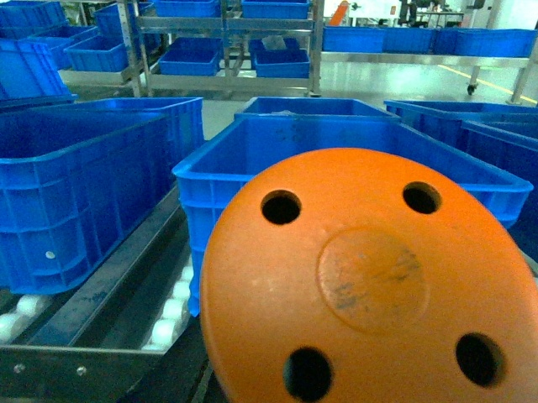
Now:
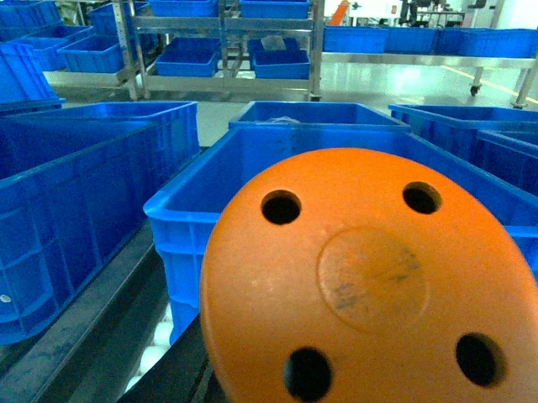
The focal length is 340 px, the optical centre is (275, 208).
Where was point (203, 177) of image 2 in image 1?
[216, 155]
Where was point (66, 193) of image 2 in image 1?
[96, 169]
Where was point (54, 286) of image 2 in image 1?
[87, 249]
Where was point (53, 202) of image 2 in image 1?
[87, 176]
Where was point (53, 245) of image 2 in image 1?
[86, 213]
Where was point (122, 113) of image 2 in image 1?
[132, 108]
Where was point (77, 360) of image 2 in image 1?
[111, 306]
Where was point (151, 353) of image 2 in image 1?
[172, 304]
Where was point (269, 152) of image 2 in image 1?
[271, 140]
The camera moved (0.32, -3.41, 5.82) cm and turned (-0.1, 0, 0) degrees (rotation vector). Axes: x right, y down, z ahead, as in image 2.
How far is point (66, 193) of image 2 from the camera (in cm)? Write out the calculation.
Match in image 1: (96, 169)
Lens distortion: small
Corrected for the turn = (96, 169) rotated by (0.1, 0, 0) degrees = (96, 168)
Disparity in x = 96 - 66 = 30 px
Pixels from centre = 96 - 275 = -179 px
Depth = (focal length × move right - pixels from centre × move ahead) / disparity = (340 × 0.32 - (-179) × 5.82) / 30 = (108.8 - (-1041.78)) / 30 = 1150.58 / 30 = 38.4 cm
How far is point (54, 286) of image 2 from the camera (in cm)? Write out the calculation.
Match in image 1: (87, 249)
Lens distortion: small
Corrected for the turn = (87, 249) rotated by (0.1, 0, 0) degrees = (87, 248)
Disparity in y = 248 - 286 = -38 px
Pixels from centre = 248 - 208 = 40 px
Depth = (focal length × move down - pixels from centre × move ahead) / disparity = (340 × (-3.41) - 40 × 5.82) / (-38) = (-1159.4 - 232.8) / (-38) = -1392.2 / (-38) = 36.6 cm
